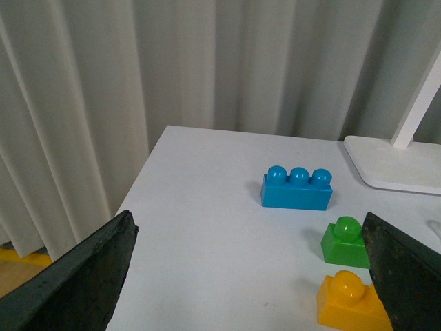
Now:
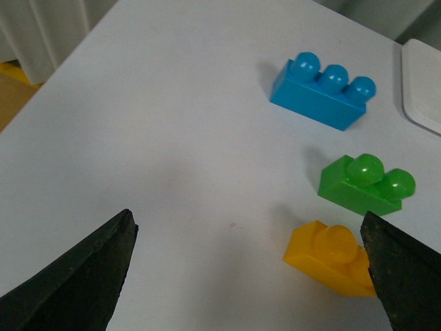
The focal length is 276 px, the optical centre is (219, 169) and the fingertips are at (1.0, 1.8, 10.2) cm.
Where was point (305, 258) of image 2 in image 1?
[330, 308]
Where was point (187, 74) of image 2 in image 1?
[197, 206]
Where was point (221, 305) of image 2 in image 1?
out of view
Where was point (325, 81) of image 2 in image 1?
[294, 180]
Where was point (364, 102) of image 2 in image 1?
[328, 184]
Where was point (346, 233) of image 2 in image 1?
[351, 274]
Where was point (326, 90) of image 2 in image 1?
[297, 185]
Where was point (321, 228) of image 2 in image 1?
[332, 279]
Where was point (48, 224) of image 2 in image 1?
out of view
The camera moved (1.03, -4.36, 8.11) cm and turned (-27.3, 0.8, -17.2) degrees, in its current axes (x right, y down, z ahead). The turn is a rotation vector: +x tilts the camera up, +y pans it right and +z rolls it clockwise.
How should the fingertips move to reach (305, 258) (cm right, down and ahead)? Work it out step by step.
Same point in image 1: (330, 308)
Lens distortion: small
With the camera's turn undone = (330, 308) rotated by (27.3, -0.8, 17.2) degrees = (290, 189)
Disparity in y = 189 - 258 = -69 px
Pixels from centre = 189 - 169 = 20 px
Depth = (focal length · move down - pixels from centre · move ahead) / disparity = (276 · (-4.36) - 20 · 8.11) / (-69) = (-1203.36 - 162.2) / (-69) = -1365.56 / (-69) = 19.8 cm
Right of the camera = (x - centre x) · depth / focal length = (305 - 219) · 19.8 / 276 = 6.2 cm
Down from the camera = (y - centre y) · depth / focal length = (258 - 169) · 19.8 / 276 = 6.4 cm
From the fingertips = (right, down, depth) - fingertips = (6.2, 6.4, 19.8) - (1.0, 1.8, 10.2) = (5.2, 4.6, 9.6) cm
Between the fingers? no
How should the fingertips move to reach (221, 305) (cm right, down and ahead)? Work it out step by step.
Same point in image 1: out of view, so can't triangulate
Depth by eye ≈ 20.2 cm
Right of the camera = (x - centre x) · depth / focal length = (221 - 219) · 20.2 / 276 = 0.1 cm
Down from the camera = (y - centre y) · depth / focal length = (305 - 169) · 20.2 / 276 = 10.0 cm
From the fingertips = (right, down, depth) - fingertips = (0.1, 10.0, 20.2) - (1.0, 1.8, 10.2) = (-0.9, 8.2, 10.0) cm
Between the fingers? no
